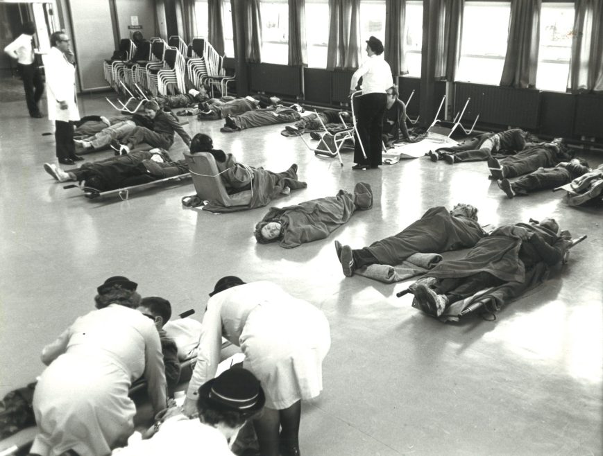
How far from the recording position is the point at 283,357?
2666mm

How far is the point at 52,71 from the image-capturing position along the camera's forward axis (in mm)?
7820

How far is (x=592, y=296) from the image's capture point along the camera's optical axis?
14.9 feet

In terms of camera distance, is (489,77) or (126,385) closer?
(126,385)

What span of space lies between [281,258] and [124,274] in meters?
1.31

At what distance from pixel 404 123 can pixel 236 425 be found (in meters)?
7.57

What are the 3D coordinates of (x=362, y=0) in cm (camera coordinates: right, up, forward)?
(109, 407, 1111)

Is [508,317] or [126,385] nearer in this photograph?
[126,385]

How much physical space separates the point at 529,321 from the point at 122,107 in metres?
10.4

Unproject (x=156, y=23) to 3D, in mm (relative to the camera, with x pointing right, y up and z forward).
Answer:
(-3660, 5175, 15711)

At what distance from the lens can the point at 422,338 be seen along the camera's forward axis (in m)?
4.03

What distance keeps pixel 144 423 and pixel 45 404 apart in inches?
29.2

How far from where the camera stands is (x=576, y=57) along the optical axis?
8562mm

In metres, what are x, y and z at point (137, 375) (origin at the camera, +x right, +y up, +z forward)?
(-0.78, -0.70, 2.95)

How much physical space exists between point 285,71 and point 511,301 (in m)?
9.30

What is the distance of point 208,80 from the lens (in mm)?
13930

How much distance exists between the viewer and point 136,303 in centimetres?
326

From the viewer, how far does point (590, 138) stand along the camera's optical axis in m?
8.91

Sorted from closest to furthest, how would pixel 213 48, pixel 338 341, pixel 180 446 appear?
1. pixel 180 446
2. pixel 338 341
3. pixel 213 48

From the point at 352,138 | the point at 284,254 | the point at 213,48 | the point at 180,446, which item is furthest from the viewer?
the point at 213,48

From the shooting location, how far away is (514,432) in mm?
3092

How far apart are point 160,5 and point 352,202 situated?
451 inches

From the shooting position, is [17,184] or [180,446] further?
[17,184]
